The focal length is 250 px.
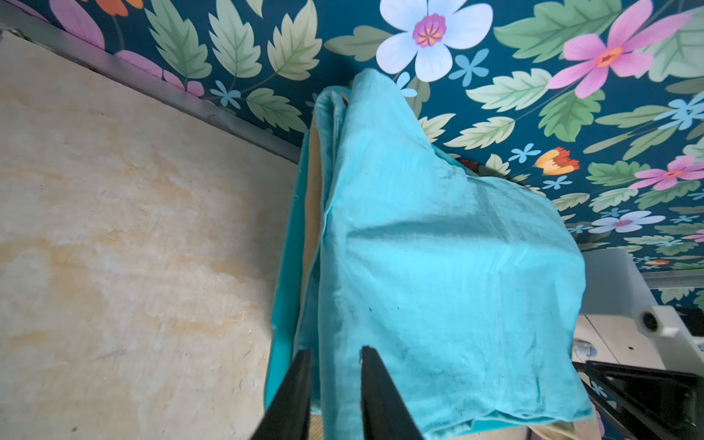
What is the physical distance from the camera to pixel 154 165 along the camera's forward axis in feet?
0.74

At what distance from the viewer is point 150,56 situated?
9.33 inches

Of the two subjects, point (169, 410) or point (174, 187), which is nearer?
point (169, 410)

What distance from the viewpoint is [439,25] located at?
19.3 cm

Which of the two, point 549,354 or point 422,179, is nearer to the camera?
point 422,179

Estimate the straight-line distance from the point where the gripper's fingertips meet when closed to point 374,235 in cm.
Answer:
8.5

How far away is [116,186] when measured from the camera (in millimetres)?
206

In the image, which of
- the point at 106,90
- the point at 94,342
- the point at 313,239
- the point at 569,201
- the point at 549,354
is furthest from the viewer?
the point at 569,201

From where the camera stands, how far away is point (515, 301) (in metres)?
0.24

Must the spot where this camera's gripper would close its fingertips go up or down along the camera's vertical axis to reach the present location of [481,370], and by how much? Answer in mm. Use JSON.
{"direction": "down", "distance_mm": 63}

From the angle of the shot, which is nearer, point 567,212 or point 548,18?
point 548,18

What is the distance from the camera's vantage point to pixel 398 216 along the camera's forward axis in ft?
0.61

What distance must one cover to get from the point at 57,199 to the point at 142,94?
4.39 inches

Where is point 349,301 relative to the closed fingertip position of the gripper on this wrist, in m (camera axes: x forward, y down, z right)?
(0.046, -0.007, 0.003)

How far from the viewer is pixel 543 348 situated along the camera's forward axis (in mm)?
246

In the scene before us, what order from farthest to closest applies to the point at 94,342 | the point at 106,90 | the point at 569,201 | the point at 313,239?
the point at 569,201, the point at 106,90, the point at 94,342, the point at 313,239

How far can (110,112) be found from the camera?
0.22 meters

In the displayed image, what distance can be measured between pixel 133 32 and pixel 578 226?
0.70 metres

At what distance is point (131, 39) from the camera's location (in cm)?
22.4

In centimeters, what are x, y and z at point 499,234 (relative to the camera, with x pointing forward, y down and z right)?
(23.4, 1.3, 14.9)

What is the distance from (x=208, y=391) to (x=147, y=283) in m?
0.10

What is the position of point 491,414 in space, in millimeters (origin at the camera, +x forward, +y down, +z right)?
(203, 151, 124)

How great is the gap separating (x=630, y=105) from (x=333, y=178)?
0.31 m

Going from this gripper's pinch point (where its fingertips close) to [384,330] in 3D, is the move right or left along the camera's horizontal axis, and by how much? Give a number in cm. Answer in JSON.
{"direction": "right", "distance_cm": 2.6}

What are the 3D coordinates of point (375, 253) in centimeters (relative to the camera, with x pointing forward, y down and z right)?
(16.4, 2.1, 2.1)

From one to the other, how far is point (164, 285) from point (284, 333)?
13.0cm

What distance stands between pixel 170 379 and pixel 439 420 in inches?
8.10
